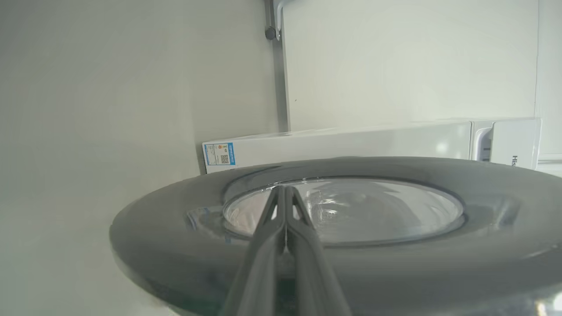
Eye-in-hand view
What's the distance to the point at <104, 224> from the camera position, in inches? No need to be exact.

17 in

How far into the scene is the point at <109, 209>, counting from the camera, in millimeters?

450 mm

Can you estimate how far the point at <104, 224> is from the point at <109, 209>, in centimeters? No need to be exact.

3 cm

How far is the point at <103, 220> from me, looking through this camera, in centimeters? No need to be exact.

44 cm

